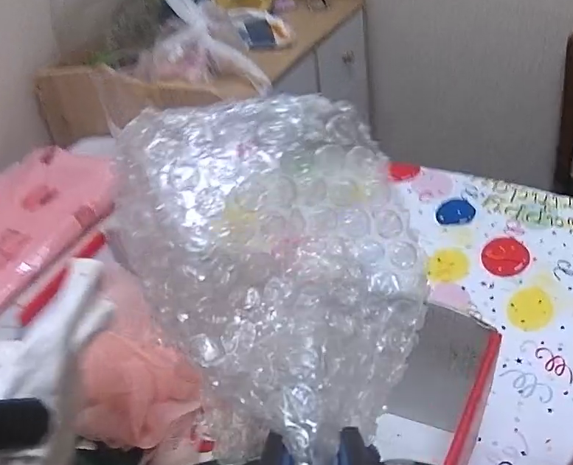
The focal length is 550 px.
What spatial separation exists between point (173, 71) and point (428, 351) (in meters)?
0.571

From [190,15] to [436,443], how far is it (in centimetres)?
68.4

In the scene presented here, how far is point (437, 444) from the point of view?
327mm

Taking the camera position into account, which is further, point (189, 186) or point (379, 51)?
point (379, 51)

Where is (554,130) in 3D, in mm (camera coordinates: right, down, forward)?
(589, -244, 1114)

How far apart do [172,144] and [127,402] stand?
0.201m

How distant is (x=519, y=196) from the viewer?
532 mm

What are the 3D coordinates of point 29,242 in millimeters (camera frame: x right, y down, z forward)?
(-277, 4, 548)

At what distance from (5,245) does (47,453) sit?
1.421 feet

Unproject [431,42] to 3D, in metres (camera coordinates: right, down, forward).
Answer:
(0.304, -0.421, 1.119)

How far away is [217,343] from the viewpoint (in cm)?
13.8

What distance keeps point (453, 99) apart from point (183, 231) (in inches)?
45.33

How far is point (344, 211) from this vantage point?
0.154 m

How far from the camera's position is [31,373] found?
0.204 m

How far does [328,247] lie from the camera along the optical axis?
148mm

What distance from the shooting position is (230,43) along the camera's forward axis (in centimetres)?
77.7

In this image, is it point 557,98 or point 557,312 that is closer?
point 557,312

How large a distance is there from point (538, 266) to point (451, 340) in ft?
0.686

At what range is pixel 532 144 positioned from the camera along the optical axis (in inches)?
45.46

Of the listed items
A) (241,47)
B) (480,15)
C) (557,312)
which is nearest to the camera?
(557,312)

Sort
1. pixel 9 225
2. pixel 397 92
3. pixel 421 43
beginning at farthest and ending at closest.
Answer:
pixel 397 92 → pixel 421 43 → pixel 9 225

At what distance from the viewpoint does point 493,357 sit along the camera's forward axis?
0.258 m
